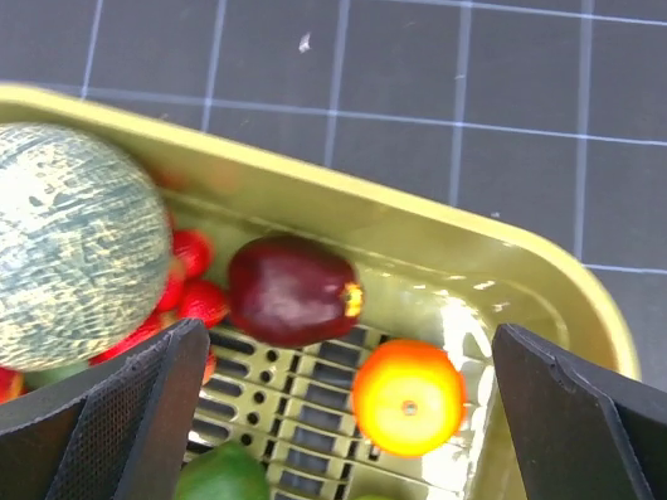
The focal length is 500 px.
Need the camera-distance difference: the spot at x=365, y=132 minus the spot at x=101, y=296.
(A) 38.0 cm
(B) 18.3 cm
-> B
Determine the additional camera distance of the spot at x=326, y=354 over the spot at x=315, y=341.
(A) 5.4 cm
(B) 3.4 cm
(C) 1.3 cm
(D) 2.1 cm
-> A
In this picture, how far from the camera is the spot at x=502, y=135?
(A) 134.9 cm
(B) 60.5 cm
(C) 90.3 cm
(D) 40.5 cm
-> D
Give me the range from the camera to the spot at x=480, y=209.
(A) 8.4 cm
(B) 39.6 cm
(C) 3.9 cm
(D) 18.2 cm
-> B
